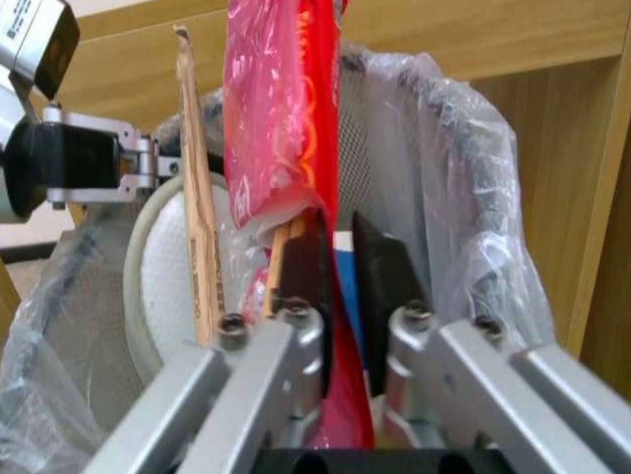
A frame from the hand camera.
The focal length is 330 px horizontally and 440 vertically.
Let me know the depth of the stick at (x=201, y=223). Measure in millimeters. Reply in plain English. Maybe 161 mm.
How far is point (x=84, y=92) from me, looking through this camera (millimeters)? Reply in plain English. Estimated at 318 mm.
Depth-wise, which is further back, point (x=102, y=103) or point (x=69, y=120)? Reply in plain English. My answer is point (x=102, y=103).
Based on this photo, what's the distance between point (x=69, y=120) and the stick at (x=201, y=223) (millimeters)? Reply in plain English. Estimated: 88 mm.
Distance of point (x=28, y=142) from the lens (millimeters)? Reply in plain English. It's 171 mm away.
